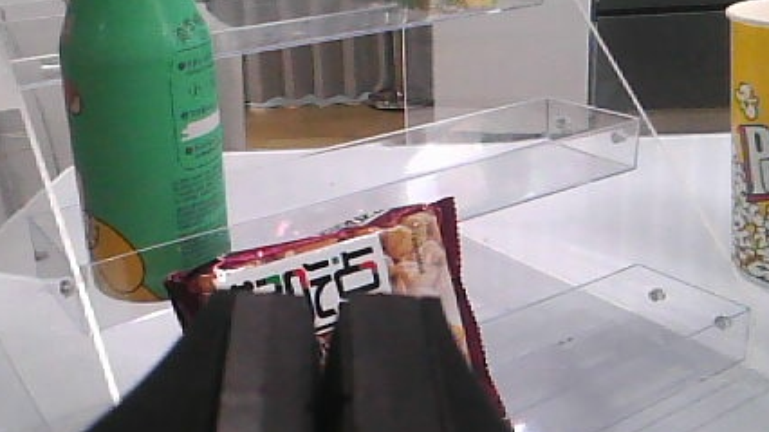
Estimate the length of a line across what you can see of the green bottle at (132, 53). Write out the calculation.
Real size ≈ 6.1 cm
Edge pixels: (62, 62), (209, 44)
Size in pixels = √((209 - 62)² + (62 - 44)²) = 148 px
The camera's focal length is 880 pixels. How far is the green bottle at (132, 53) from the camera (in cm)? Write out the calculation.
Depth = focal length · real size / size in pixels = 880 · 6.1 / 148 = 36.3 cm
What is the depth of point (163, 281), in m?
0.386
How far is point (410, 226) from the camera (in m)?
0.406
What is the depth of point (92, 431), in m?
0.081
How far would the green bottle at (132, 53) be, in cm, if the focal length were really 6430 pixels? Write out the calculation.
Depth = focal length · real size / size in pixels = 6430 · 6.1 / 148 = 265.0 cm
